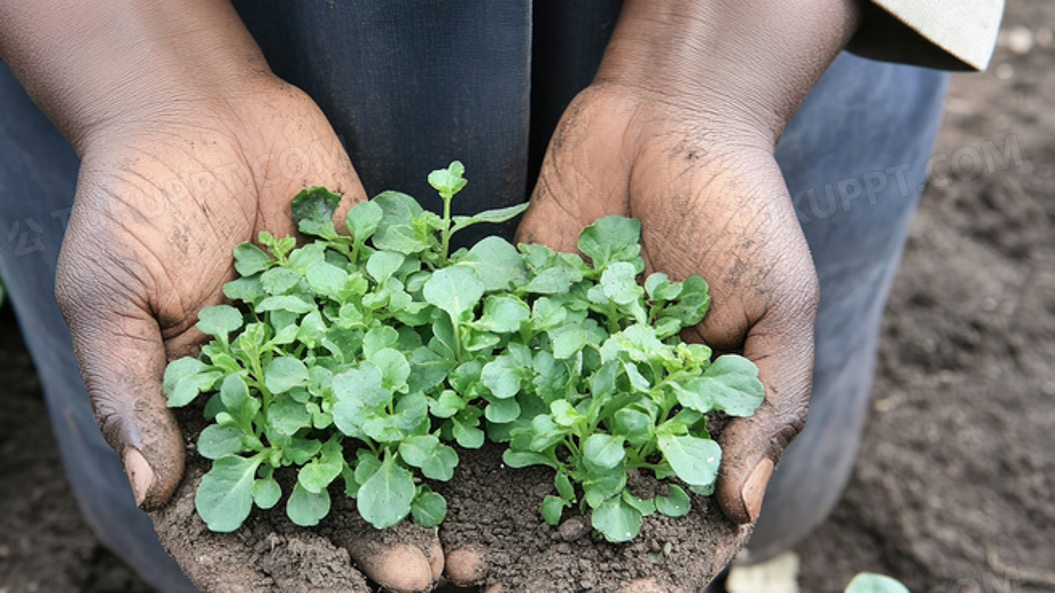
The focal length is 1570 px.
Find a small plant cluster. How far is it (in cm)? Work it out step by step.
Pixel: (454, 365)
Edge pixels: (169, 365), (758, 380)
Size in pixels = √((758 − 169)² + (380 − 365)²) = 589 px
True size ≈ 18.8 cm
Distance = focal length × true size / size in pixels = 1570 × 18.8 / 589 = 50.1 cm
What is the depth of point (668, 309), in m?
0.516
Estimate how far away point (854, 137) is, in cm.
58.7
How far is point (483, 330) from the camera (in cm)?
50.9
